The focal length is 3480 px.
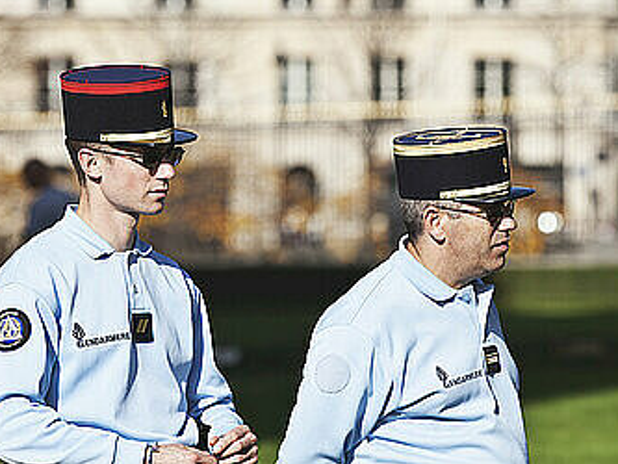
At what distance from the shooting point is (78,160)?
8939 millimetres

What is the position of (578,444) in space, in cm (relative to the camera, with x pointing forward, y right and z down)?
(2532, 196, 155)

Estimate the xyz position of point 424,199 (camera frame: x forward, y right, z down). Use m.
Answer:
(8.98, 0.30, -0.08)

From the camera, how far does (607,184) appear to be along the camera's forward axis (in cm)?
7585

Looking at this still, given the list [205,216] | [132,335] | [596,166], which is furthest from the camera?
[596,166]

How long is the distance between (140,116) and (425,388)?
39.5 inches

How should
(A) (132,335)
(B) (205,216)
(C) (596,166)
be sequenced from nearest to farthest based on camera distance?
1. (A) (132,335)
2. (B) (205,216)
3. (C) (596,166)

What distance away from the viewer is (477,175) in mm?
8905

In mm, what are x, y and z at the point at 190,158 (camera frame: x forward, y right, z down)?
(51480, -1756, -1084)

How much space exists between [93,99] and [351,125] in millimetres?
47808

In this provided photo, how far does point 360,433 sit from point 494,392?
1.21ft

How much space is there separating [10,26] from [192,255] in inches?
857

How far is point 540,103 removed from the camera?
75.4 meters

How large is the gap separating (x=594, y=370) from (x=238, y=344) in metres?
6.71

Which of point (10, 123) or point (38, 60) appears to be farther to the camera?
point (38, 60)

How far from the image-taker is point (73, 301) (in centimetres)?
866

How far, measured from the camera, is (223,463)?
8664 mm

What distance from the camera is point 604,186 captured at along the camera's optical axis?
75.6m

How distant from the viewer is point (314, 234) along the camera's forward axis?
2110 inches

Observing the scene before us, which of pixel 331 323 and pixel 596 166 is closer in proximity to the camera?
pixel 331 323

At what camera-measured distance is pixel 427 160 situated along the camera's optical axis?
29.6 ft

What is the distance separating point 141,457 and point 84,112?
979mm

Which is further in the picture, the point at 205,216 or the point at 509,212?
the point at 205,216
